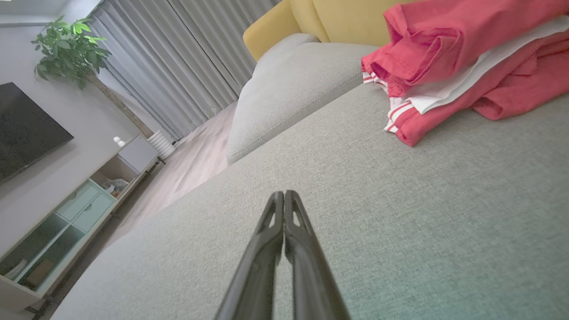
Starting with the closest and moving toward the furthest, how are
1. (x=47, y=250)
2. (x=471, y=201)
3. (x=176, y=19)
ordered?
(x=471, y=201) < (x=47, y=250) < (x=176, y=19)

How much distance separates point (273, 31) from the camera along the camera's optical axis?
8.372 ft

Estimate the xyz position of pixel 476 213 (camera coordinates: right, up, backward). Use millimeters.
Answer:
(121, -34, -138)

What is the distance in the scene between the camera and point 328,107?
1.337 feet

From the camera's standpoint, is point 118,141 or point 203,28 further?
point 203,28

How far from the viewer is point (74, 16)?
3056 millimetres

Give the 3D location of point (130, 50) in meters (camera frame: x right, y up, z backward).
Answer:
(-2.238, 1.589, -3.336)

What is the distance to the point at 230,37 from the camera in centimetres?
332.8

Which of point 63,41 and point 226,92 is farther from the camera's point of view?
point 226,92

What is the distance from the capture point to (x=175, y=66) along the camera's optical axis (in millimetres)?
3471

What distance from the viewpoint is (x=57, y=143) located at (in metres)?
2.140

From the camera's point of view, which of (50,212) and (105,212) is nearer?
(50,212)

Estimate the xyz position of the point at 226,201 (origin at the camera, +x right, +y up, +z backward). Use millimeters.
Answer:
(-84, -60, -320)

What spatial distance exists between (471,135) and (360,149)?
93mm

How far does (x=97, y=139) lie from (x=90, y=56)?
0.964 m

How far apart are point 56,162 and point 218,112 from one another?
219.4 centimetres

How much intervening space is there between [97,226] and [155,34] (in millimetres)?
2732

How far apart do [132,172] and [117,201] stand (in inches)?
19.29

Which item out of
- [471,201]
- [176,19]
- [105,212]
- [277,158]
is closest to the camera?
[471,201]

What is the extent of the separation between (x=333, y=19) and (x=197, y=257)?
4.079 feet

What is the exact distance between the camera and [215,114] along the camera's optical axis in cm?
373.1

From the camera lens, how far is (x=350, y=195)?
0.201 meters

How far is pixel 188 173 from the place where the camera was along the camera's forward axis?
6.732ft
